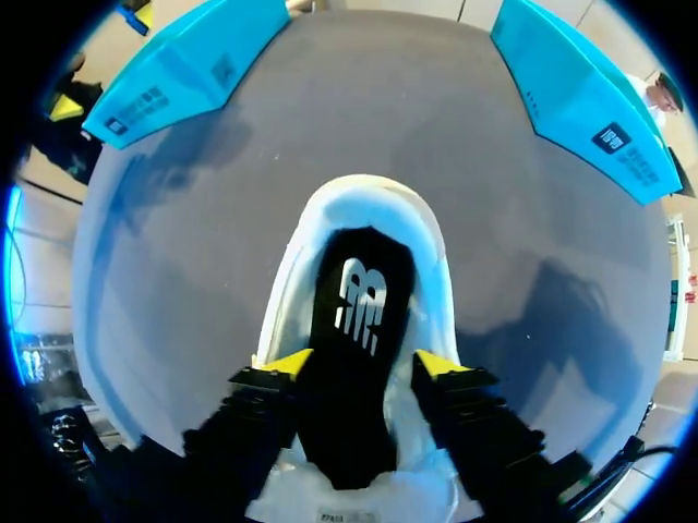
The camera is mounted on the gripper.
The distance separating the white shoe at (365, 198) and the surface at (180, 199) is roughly 25.9 cm.
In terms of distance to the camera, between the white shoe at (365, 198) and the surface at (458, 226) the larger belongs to the surface at (458, 226).
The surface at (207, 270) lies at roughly 18.9 cm from the camera.
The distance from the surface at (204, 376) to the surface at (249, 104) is 32.3 cm.
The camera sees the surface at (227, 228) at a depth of 19.2 cm.
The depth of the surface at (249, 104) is 20.7 cm.
